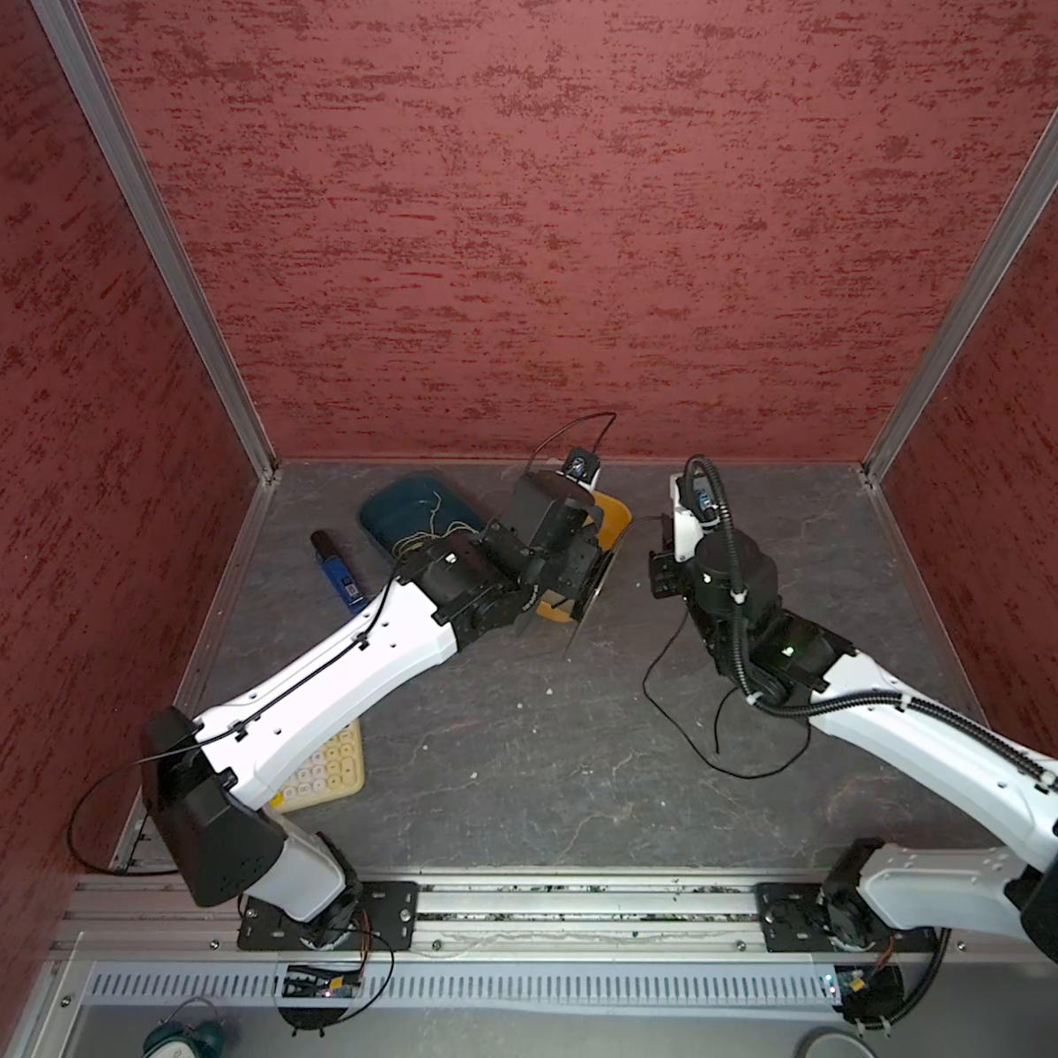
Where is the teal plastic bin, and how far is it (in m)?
(405, 510), 1.149 m
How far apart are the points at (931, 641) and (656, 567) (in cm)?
61.5
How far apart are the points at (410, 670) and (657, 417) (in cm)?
81.3
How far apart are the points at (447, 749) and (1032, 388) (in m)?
0.952
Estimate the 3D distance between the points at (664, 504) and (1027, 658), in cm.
58.1
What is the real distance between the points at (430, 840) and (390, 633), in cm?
48.1
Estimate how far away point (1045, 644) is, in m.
0.852
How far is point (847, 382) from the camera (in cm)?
111.9
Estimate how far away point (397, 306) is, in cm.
100.4
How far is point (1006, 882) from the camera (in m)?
0.491
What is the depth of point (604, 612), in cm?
103.6
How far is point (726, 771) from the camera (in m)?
0.868
